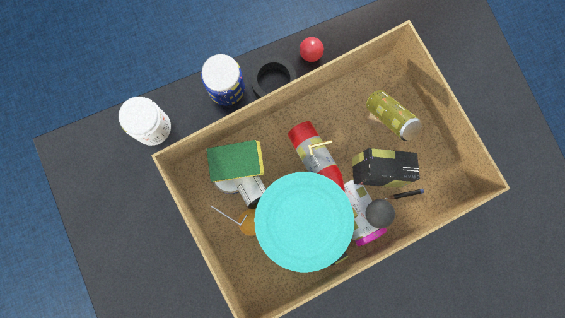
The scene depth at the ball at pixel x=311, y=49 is 1221 mm.
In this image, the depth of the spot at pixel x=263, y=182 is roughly 1233 mm.
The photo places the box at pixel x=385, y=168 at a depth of 1105 mm.
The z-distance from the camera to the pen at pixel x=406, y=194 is 1218 mm.
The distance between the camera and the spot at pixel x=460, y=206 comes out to 1161 mm.
